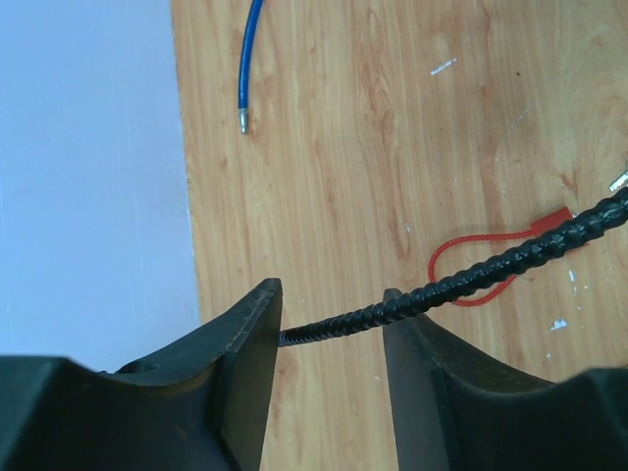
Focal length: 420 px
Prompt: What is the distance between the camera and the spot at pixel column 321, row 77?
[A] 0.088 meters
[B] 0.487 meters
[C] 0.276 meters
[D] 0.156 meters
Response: B

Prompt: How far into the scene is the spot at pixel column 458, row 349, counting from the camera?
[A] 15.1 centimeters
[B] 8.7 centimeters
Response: B

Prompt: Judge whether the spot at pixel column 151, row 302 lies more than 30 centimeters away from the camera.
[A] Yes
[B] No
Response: A

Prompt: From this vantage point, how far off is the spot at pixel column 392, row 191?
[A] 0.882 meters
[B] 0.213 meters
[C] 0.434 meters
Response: C

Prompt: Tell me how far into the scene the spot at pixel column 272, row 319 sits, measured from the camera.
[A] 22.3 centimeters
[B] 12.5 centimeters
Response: B

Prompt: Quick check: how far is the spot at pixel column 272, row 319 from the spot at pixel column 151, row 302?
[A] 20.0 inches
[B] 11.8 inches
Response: A

